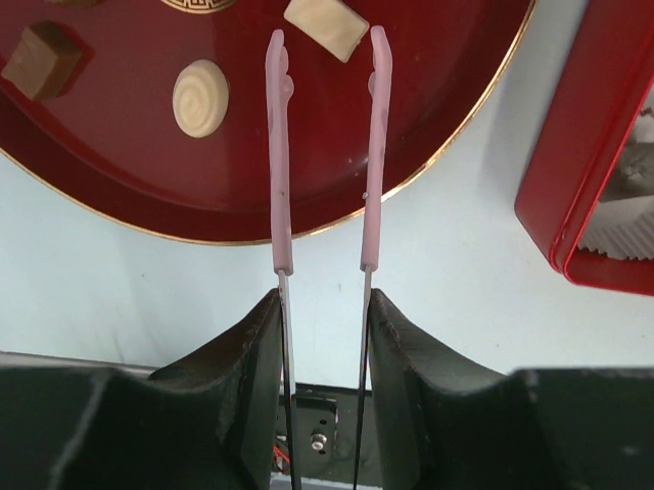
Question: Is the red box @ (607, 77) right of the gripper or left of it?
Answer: Right, judging by the image.

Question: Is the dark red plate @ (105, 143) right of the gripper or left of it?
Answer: Left, judging by the image.

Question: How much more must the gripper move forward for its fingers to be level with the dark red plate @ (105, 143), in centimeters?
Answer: Something like 11.5 centimeters.

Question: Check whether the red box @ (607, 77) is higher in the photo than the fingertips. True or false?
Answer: True.

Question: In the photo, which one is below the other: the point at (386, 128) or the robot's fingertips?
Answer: The robot's fingertips appear below the point at (386, 128) in the photo.

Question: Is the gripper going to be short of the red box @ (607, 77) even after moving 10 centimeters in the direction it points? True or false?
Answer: False

